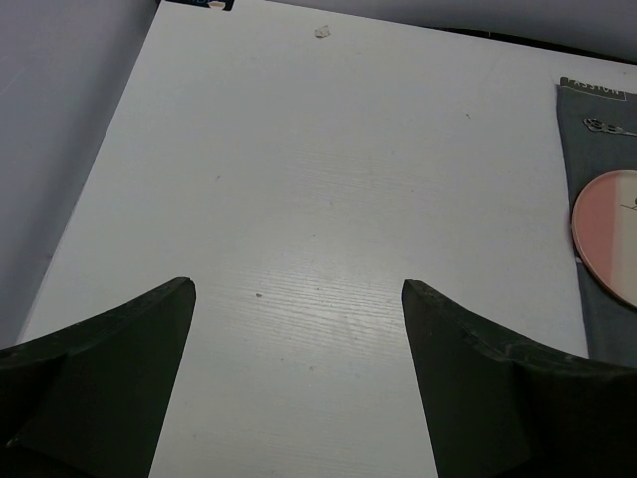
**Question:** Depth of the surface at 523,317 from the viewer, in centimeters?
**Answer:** 47.8 cm

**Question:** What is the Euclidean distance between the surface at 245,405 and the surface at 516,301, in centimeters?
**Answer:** 34.9 cm

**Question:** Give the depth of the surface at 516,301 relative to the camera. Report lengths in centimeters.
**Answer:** 48.4 cm

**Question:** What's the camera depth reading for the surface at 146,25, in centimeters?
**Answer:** 63.1 cm

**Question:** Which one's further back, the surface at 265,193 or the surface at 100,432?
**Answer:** The surface at 265,193

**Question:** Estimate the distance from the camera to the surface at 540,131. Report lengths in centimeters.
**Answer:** 58.4 cm

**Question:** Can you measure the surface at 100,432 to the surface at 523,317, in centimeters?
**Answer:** 50.1 cm

